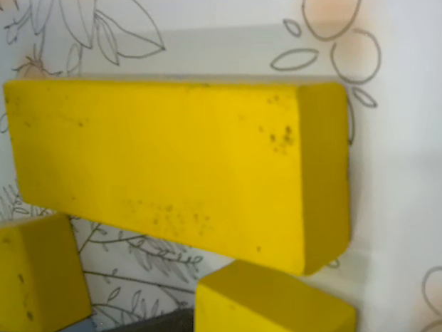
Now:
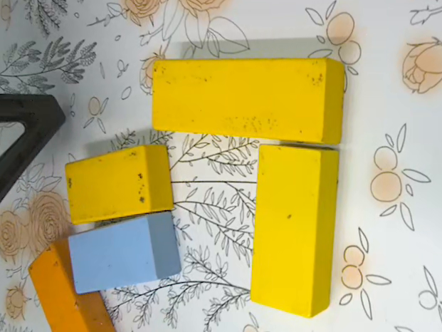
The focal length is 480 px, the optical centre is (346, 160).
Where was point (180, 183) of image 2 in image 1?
[95, 275]
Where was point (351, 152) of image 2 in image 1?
[372, 269]
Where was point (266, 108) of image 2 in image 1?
[189, 191]
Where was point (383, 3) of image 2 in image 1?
out of view
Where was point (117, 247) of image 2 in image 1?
out of view
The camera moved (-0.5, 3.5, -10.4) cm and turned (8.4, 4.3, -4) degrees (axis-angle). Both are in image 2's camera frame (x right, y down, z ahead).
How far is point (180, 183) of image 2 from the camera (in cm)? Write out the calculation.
In image 1: (95, 275)
Lens distortion: small, but non-square pixels can throw off triangulation
Depth by eye: about 23.1 cm
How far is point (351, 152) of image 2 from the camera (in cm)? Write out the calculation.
In image 1: (372, 269)
Lens distortion: small, but non-square pixels can throw off triangulation
Depth by eye: about 19.0 cm
